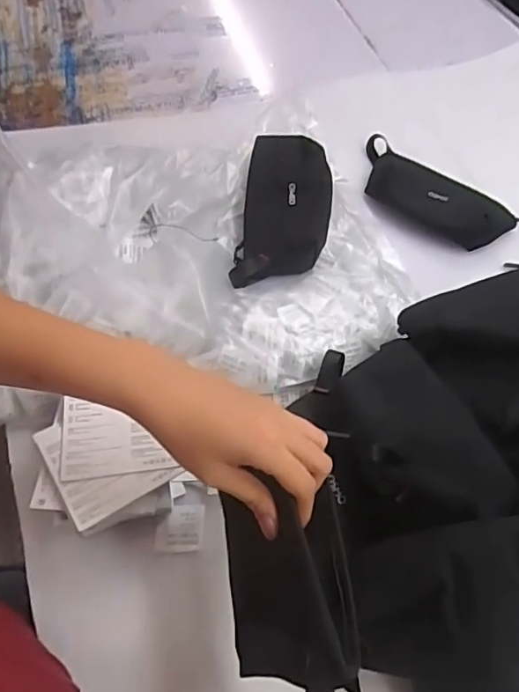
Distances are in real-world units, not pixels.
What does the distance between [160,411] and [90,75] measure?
2.276ft

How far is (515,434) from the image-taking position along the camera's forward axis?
0.42 meters

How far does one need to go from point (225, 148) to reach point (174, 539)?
46.1 cm

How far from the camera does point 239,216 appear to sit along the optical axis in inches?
25.65

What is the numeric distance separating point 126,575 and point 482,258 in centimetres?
51.8

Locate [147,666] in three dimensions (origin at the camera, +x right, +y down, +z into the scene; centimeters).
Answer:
(-8.5, 24.5, 44.1)

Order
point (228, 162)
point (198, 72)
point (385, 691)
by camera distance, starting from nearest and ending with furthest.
point (385, 691), point (228, 162), point (198, 72)

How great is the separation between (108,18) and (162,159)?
453mm

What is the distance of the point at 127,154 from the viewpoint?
0.68m

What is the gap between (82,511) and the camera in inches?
17.44

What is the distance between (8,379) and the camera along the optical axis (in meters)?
0.38

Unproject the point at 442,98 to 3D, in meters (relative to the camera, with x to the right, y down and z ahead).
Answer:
(0.293, -0.395, 0.887)

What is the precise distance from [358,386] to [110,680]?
0.30 meters

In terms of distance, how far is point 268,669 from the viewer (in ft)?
1.11

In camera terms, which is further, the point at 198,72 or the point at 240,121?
the point at 198,72

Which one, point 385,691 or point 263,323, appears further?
point 263,323

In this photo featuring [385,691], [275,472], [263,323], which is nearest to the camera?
[275,472]

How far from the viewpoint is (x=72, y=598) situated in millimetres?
459

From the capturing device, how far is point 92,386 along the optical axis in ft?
1.20

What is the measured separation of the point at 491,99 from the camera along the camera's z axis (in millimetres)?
882

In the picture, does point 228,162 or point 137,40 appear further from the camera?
point 137,40

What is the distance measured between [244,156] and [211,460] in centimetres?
42.9

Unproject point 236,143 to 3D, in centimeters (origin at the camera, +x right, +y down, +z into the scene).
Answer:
(-2.7, -24.8, 69.1)
